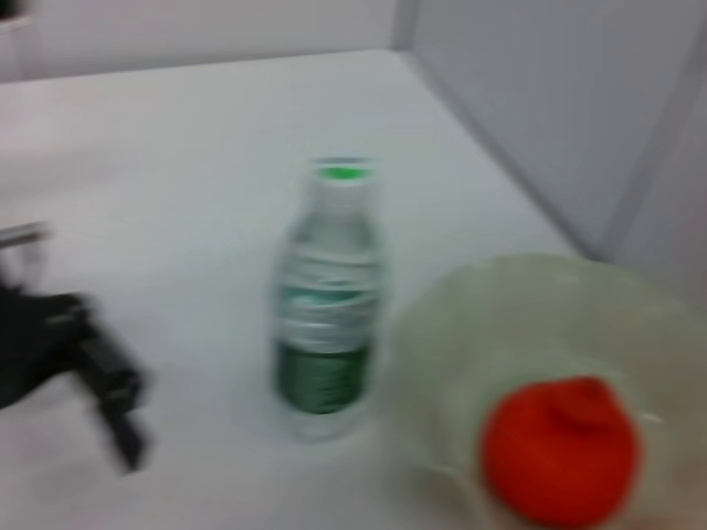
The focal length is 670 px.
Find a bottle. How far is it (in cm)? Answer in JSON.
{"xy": [329, 282], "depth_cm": 32.2}
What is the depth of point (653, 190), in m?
0.47
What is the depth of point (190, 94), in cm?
68.3
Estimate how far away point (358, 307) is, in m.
0.33
